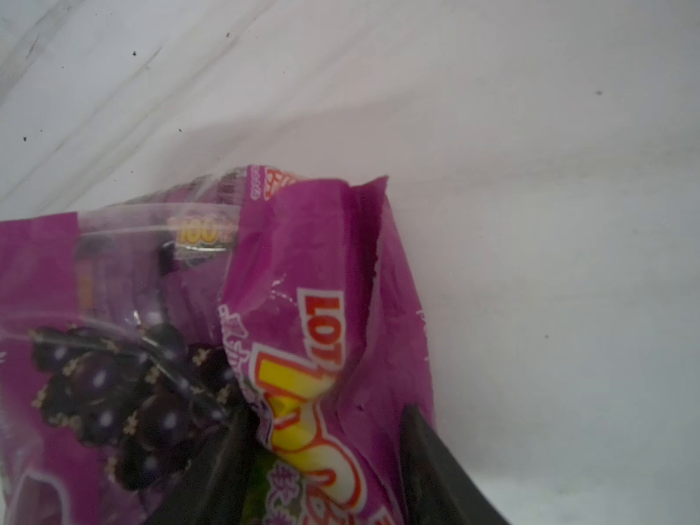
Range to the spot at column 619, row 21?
Roughly 10.9 cm.
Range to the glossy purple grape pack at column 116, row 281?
Roughly 8.2 cm.
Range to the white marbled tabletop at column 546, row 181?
Roughly 11.0 cm.
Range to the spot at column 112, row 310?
Roughly 8.1 cm.
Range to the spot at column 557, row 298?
Roughly 10.8 cm.
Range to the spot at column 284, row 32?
Roughly 14.1 cm.
